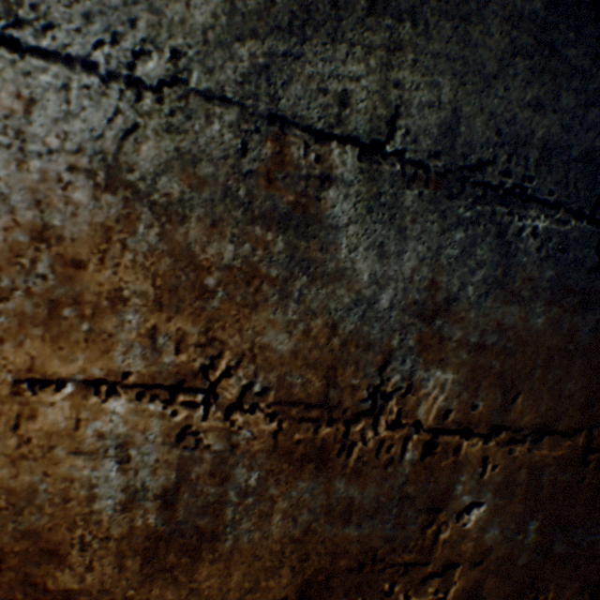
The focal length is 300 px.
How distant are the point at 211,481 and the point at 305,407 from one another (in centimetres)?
15

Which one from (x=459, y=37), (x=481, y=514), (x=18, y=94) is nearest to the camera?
(x=18, y=94)

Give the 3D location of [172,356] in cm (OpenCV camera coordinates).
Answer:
(-15, 7, 35)

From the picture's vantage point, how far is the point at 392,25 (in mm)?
354

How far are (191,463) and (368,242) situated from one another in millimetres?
351

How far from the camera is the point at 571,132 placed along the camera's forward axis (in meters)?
0.42

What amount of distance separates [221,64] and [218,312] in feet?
0.89

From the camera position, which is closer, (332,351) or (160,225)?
(160,225)

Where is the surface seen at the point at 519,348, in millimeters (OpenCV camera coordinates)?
(323, 71, 440)

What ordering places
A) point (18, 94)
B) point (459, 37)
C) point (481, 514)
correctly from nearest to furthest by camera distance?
point (18, 94) < point (459, 37) < point (481, 514)

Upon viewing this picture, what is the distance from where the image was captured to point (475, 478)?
0.45m

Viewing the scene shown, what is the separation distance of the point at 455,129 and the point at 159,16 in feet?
1.18

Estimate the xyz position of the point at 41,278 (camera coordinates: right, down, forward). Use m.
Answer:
(-0.27, -0.02, 0.32)

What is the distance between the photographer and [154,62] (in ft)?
1.03

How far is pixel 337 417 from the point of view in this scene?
398mm

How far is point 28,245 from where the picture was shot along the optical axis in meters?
0.31

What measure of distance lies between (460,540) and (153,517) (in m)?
0.45

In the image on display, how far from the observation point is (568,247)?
436 mm

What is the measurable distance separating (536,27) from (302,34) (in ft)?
1.03

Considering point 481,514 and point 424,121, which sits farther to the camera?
point 481,514

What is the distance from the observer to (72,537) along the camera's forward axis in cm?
35

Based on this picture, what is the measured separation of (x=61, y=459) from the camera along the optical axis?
13.4 inches
